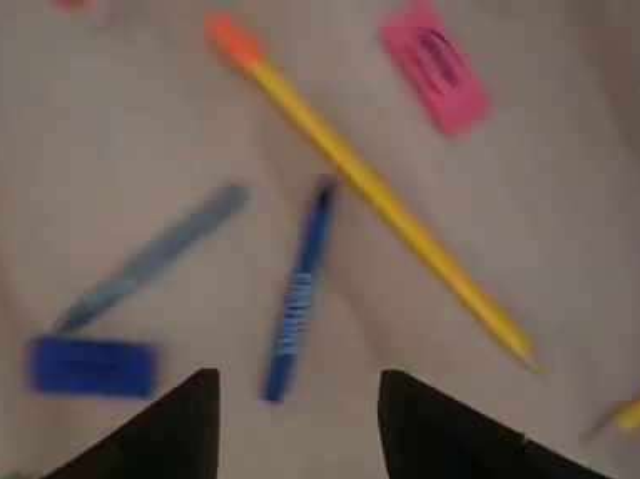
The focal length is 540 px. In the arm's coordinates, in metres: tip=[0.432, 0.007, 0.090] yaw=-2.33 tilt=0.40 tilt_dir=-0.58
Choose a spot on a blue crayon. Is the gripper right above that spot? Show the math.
Blue crayon: pixel (296, 314)
Where the gripper would land: (307, 366)
Gap right in the picture ≈ -0.004 m
Gap up in the picture ≈ 0.021 m
Picture right, in the arm's axes = (cos(yaw), sin(yaw)) = (cos(-2.33), sin(-2.33)) = (-0.688, -0.725)
Picture up, in the arm's axes = (-sin(yaw), cos(yaw)) = (0.725, -0.688)
Move = gap right × picture right + gap up × picture up = -0.004 × (-0.688, -0.725) + 0.021 × (0.725, -0.688) = (0.018, -0.012) m
Goal = tip + move = (0.432, 0.007) + (0.018, -0.012) = (0.450, -0.005) m
Distance to move = √(0.018² + (-0.012)²) = 0.022 m
Lined up (within 0.02 m)? 0.022 ≥ 0.02, so no
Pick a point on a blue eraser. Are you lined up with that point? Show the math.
Blue eraser: pixel (92, 368)
Where the gripper would land: (307, 366)
Gap right in the picture ≈ -0.081 m
Gap up in the picture ≈ 0.000 m
Picture right, in the arm's axes = (cos(yaw), sin(yaw)) = (cos(-2.33), sin(-2.33)) = (-0.688, -0.725)
Picture up, in the arm's axes = (-sin(yaw), cos(yaw)) = (0.725, -0.688)
Move = gap right × picture right + gap up × picture up = -0.081 × (-0.688, -0.725) + 0.000 × (0.725, -0.688) = (0.056, 0.059) m
Goal = tip + move = (0.432, 0.007) + (0.056, 0.059) = (0.488, 0.066) m
Distance to move = √(0.056² + 0.059²) = 0.081 m
Lined up (within 0.02 m)? 0.081 ≥ 0.02, so no
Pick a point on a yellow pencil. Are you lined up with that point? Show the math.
Yellow pencil: pixel (366, 184)
Where the gripper would land: (307, 366)
Gap right in the picture ≈ 0.022 m
Gap up in the picture ≈ 0.069 m
Picture right, in the arm's axes = (cos(yaw), sin(yaw)) = (cos(-2.33), sin(-2.33)) = (-0.688, -0.725)
Picture up, in the arm's axes = (-sin(yaw), cos(yaw)) = (0.725, -0.688)
Move = gap right × picture right + gap up × picture up = 0.022 × (-0.688, -0.725) + 0.069 × (0.725, -0.688) = (0.035, -0.063) m
Goal = tip + move = (0.432, 0.007) + (0.035, -0.063) = (0.467, -0.056) m
Distance to move = √(0.035² + (-0.063)²) = 0.072 m
Lined up (within 0.02 m)? 0.072 ≥ 0.02, so no
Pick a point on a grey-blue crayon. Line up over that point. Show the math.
Grey-blue crayon: pixel (147, 261)
Where the gripper would land: (307, 366)
Gap right in the picture ≈ -0.060 m
Gap up in the picture ≈ 0.040 m
Picture right, in the arm's axes = (cos(yaw), sin(yaw)) = (cos(-2.33), sin(-2.33)) = (-0.688, -0.725)
Picture up, in the arm's axes = (-sin(yaw), cos(yaw)) = (0.725, -0.688)
Move = gap right × picture right + gap up × picture up = -0.060 × (-0.688, -0.725) + 0.040 × (0.725, -0.688) = (0.070, 0.016) m
Goal = tip + move = (0.432, 0.007) + (0.070, 0.016) = (0.502, 0.023) m
Distance to move = √(0.070² + 0.016²) = 0.072 m
Lined up already (within 0.02 m)? 0.072 ≥ 0.02, so no
